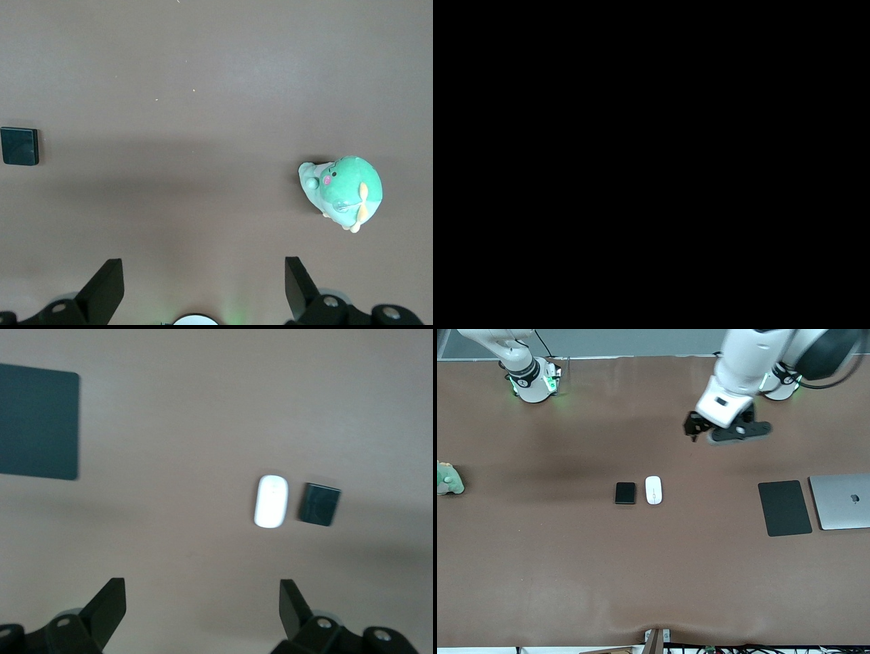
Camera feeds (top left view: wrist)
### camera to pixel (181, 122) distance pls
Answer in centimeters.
The camera is 60 centimeters from pixel (181, 122).

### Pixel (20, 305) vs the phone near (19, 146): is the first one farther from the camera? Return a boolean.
True

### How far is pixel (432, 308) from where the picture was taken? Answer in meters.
It's roughly 0.68 meters from the lens.

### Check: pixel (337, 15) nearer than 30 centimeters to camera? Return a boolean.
False

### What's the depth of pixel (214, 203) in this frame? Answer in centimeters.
It's about 64 centimeters away.

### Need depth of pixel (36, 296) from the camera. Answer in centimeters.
It's about 73 centimeters away.

